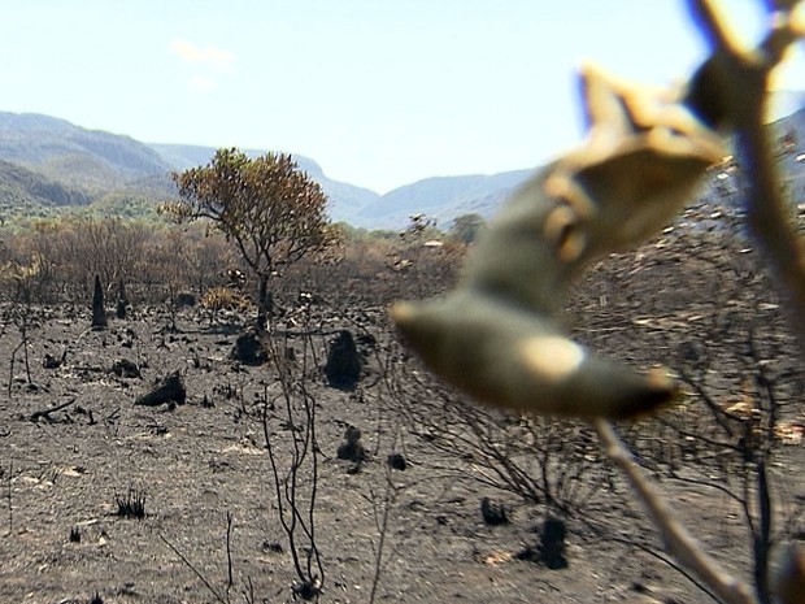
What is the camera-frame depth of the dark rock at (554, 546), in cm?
583.6
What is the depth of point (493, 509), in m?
6.58
